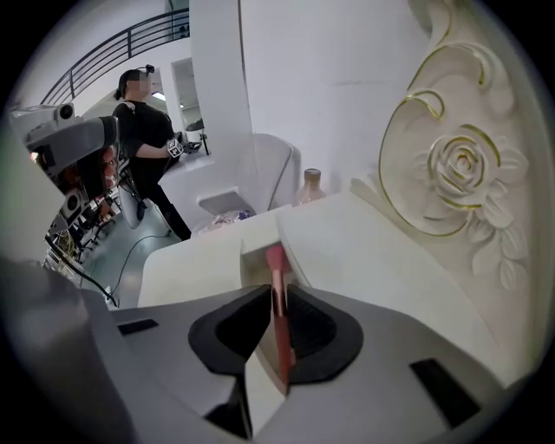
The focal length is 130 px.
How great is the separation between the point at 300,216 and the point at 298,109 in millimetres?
297

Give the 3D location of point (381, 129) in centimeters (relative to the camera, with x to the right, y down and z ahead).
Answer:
(14.1, -12.6, 13.0)

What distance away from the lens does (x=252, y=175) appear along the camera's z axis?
0.66 metres

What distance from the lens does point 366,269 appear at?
0.10m

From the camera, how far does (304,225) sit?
0.476ft

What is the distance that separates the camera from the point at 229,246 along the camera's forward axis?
24.3cm

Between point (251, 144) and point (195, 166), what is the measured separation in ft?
1.25

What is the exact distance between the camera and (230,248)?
0.24 m

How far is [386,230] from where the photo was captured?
0.13 meters

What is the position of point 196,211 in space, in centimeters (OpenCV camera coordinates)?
(-55.9, -6.7, 79.7)

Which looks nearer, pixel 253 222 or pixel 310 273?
pixel 310 273

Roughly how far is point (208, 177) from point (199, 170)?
0.07m

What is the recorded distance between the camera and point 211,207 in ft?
2.59

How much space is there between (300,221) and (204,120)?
2.598 ft

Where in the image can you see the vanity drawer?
[253,247]

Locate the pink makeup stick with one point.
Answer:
[278, 303]

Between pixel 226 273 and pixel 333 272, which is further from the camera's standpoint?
pixel 226 273

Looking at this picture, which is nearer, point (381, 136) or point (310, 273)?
point (310, 273)

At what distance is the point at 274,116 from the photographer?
38.7 centimetres
